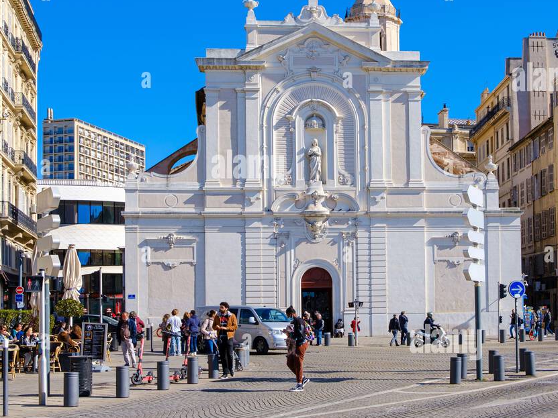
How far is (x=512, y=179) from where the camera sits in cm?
7588

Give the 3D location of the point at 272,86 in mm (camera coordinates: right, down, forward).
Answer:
(-354, -6406, 52204)

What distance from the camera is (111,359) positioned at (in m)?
33.5

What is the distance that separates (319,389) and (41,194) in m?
7.66

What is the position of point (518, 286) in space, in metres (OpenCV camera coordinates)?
(7.31, 2.35, 30.68)

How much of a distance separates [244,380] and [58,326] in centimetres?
951

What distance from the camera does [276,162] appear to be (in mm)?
51906

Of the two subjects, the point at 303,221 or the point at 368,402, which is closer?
the point at 368,402

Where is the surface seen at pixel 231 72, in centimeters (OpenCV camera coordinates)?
(-249, -715, 5194)

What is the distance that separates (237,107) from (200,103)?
17.6m

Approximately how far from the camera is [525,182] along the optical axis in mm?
71318

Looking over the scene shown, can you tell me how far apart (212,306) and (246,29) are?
14.8 m

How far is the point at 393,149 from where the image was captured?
5253cm

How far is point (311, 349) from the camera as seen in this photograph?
40.6m

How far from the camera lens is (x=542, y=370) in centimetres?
2630

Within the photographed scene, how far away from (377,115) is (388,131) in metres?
1.02

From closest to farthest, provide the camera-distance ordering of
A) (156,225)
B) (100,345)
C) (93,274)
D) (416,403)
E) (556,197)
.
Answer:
(416,403)
(100,345)
(156,225)
(556,197)
(93,274)

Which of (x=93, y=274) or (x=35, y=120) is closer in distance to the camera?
(x=35, y=120)

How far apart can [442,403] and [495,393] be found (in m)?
2.32

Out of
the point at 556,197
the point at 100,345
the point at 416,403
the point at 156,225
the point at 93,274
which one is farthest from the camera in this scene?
the point at 93,274

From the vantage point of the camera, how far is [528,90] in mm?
71450

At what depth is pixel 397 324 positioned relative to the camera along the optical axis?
1839 inches

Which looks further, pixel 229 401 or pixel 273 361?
pixel 273 361
